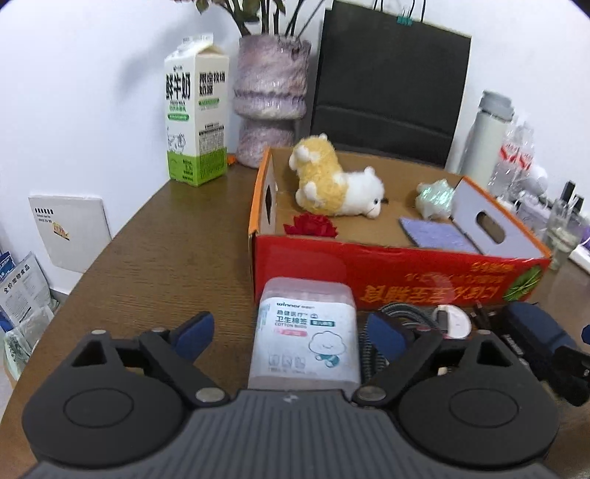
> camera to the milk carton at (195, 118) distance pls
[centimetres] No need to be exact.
About 33 cm.
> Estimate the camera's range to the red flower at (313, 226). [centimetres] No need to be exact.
About 27 cm.
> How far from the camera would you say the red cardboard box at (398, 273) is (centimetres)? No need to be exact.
About 20 cm.
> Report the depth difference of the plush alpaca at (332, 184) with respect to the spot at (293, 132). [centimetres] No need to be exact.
About -15 cm.
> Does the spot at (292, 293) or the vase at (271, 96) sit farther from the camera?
The vase at (271, 96).
